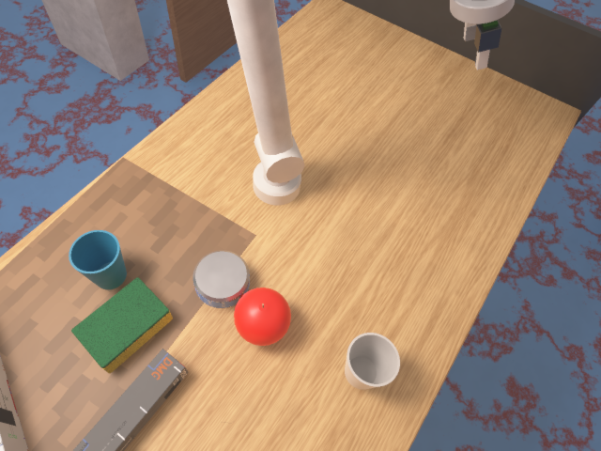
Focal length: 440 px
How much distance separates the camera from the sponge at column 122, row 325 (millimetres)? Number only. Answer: 602
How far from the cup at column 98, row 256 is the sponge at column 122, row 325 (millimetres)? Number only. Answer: 126
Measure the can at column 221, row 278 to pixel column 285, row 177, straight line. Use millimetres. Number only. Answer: 194
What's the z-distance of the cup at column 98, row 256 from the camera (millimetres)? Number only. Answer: 662
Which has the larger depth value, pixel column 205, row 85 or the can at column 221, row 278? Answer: pixel column 205, row 85
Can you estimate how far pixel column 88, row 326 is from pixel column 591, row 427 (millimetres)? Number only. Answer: 1473
